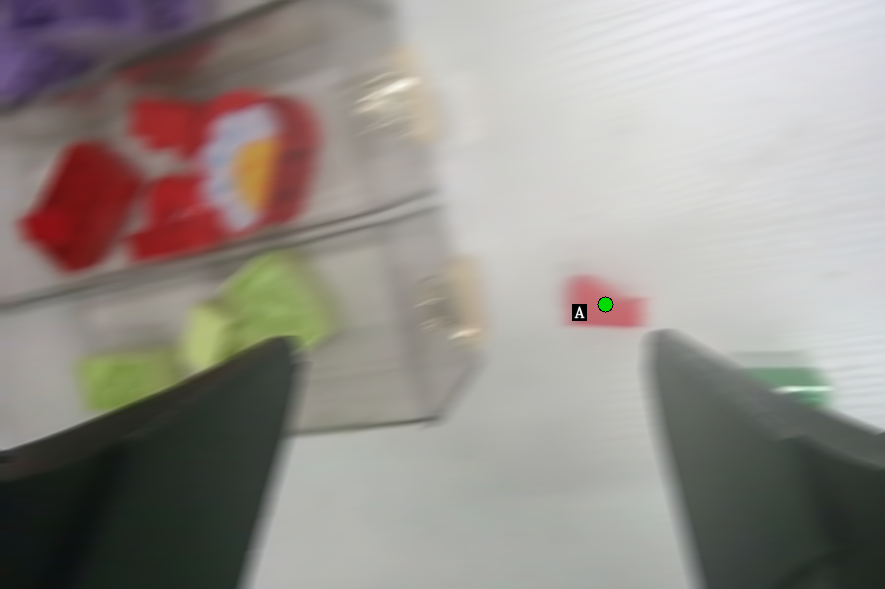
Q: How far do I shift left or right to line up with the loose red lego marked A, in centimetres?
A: 5.2 right
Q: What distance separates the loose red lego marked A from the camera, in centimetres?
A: 25.2
